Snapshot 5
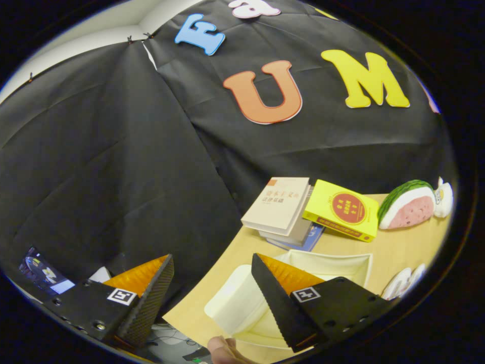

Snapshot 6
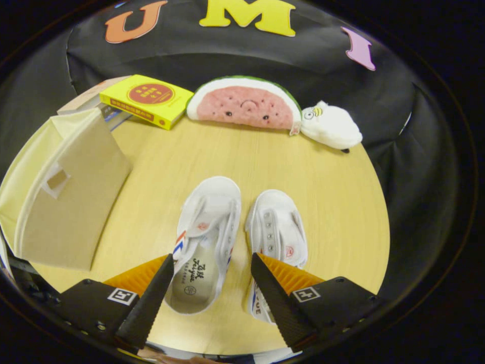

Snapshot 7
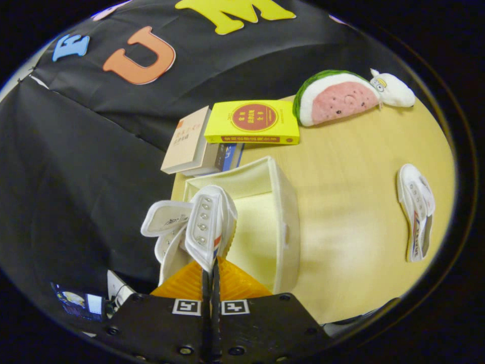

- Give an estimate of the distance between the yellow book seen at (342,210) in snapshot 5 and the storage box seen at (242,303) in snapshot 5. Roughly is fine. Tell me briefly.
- Estimated: 420 mm.
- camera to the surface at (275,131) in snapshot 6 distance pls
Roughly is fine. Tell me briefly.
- The depth is 446 mm.
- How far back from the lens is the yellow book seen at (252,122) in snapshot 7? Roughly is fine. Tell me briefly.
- Looks like 434 mm.
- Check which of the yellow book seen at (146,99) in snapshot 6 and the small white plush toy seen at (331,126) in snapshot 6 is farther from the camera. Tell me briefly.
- The more distant is the small white plush toy.
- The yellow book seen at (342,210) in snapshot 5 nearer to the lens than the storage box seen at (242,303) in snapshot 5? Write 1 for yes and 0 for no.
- 0
